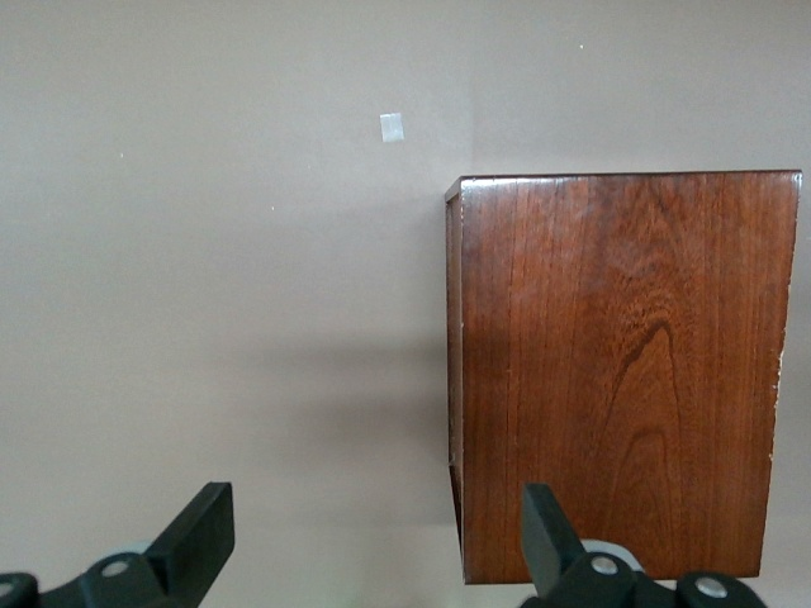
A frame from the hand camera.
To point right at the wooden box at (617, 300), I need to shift 17.1 centimetres to the right and 5.0 centimetres up.
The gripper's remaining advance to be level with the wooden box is 22.0 centimetres.
